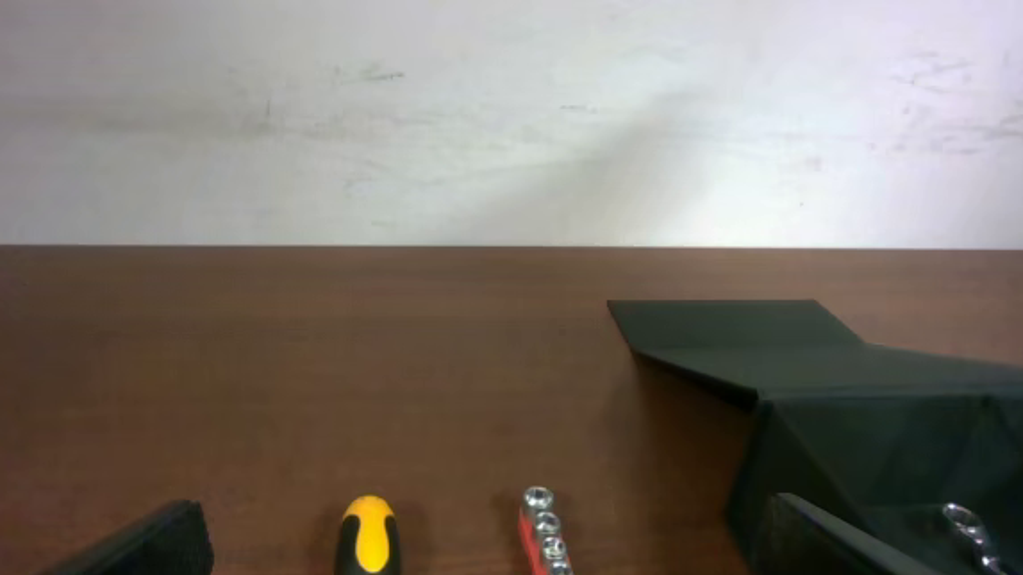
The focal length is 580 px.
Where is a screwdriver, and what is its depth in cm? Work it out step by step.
Position in the image: (368, 563)
Edges: (334, 568), (399, 568)
Size in pixels = 399 - 334 = 65 px
Actual size ≈ 2.8 cm
Depth = focal length × actual size / size in pixels = 580 × 2.8 / 65 = 25.0 cm
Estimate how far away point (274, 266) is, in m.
0.560
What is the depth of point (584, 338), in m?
0.473
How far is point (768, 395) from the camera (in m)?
0.279
